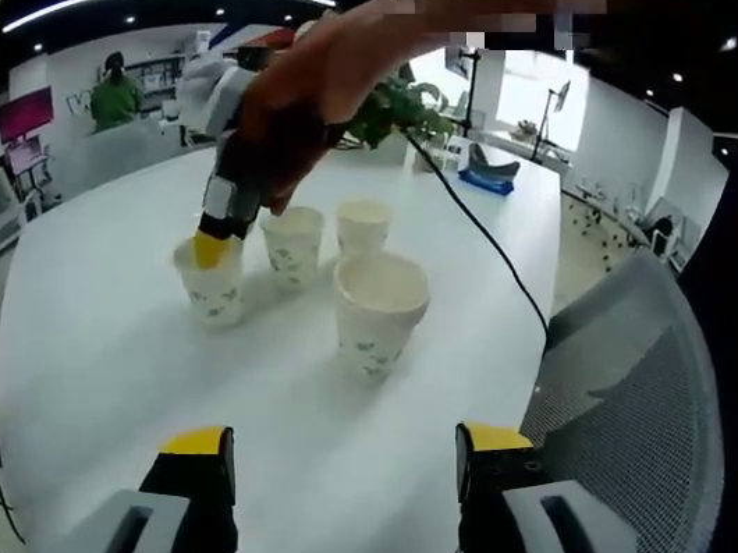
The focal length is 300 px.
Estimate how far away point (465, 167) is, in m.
0.829
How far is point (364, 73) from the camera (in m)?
0.164
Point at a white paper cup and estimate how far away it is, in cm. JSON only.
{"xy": [382, 286], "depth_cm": 25.4}
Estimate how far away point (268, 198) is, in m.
0.252
